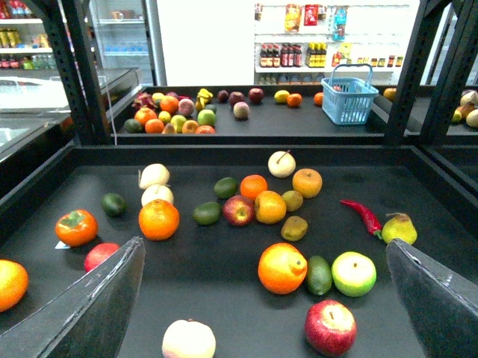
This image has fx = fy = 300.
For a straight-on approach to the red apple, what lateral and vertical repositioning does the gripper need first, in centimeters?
right: 13.3 centimetres; down: 36.1 centimetres
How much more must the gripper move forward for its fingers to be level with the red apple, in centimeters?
~21.4 centimetres
